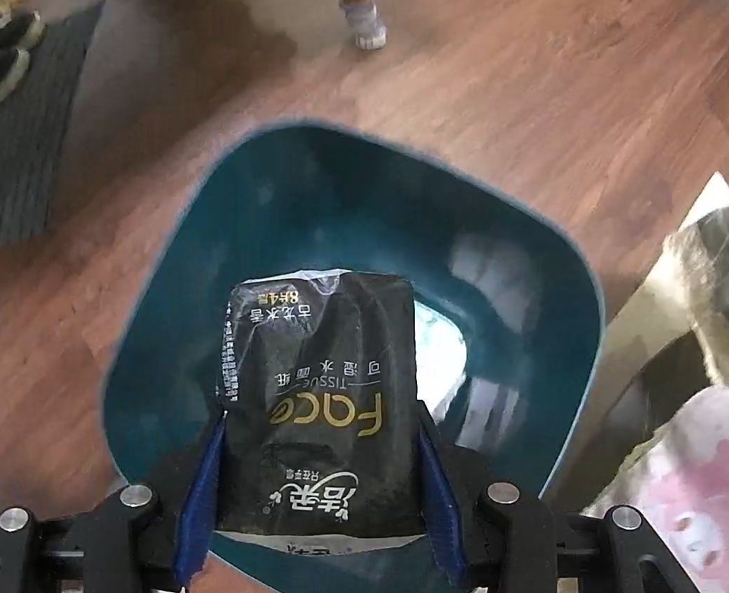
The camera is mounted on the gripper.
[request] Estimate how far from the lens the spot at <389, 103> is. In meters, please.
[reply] 0.533 meters
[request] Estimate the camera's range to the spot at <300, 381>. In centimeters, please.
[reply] 10.5 centimeters
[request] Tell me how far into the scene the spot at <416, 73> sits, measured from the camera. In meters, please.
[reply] 0.539 meters
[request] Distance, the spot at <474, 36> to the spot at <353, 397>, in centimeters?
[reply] 62.9 centimeters
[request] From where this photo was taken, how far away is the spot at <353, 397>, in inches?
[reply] 4.0 inches
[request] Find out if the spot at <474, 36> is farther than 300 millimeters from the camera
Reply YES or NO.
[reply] YES
